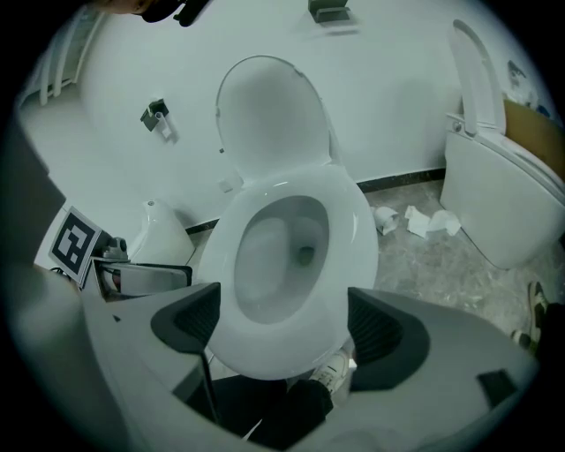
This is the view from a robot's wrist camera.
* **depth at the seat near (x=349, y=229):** 18.8 cm
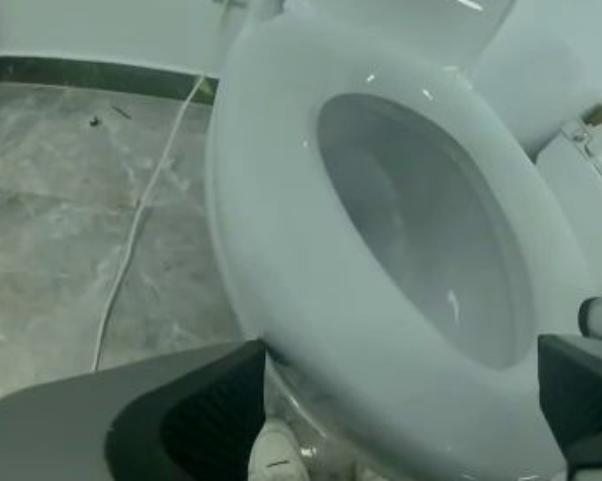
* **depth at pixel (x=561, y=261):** 16.4 cm
